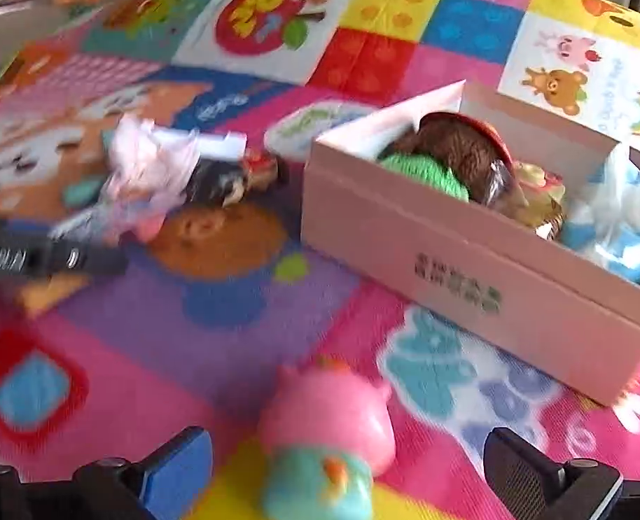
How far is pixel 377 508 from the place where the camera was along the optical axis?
0.586ft

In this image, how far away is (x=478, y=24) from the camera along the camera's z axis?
529 millimetres

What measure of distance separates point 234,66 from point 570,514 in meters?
0.606

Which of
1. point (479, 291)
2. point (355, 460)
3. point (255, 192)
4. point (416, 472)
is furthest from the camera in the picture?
point (255, 192)

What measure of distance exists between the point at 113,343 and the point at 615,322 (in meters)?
0.234

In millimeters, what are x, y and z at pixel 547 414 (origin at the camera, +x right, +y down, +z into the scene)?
(106, 70, 218)

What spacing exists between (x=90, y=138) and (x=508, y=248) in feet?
1.186

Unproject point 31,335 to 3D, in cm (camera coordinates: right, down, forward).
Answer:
(-14.8, 3.5, 23.6)

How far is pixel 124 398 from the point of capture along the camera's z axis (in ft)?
0.696

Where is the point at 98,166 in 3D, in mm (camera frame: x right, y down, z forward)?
(-173, -75, 379)

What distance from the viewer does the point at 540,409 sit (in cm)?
22.1

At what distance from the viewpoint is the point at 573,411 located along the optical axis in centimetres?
22.0

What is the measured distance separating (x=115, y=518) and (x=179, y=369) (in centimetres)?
16.6

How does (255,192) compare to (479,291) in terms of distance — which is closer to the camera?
(479,291)

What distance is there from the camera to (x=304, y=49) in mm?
572

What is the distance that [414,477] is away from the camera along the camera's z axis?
0.190 meters

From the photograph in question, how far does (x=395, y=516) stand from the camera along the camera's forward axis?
176 millimetres

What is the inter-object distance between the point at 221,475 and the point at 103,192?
20.0 centimetres

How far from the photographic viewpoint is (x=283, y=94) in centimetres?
52.2

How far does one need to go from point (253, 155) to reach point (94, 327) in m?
0.160

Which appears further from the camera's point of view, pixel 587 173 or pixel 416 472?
pixel 587 173

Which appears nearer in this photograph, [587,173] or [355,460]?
[355,460]

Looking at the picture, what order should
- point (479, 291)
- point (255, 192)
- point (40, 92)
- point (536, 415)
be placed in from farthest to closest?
1. point (40, 92)
2. point (255, 192)
3. point (479, 291)
4. point (536, 415)
